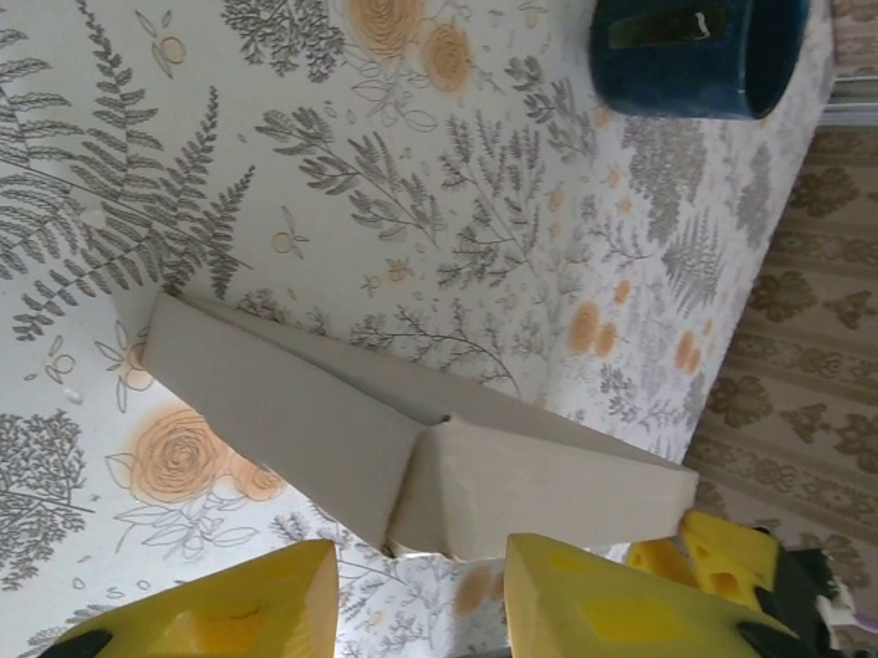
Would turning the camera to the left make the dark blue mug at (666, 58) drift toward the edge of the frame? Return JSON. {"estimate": "yes"}
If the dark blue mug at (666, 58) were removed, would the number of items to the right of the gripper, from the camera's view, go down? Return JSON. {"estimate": "yes"}
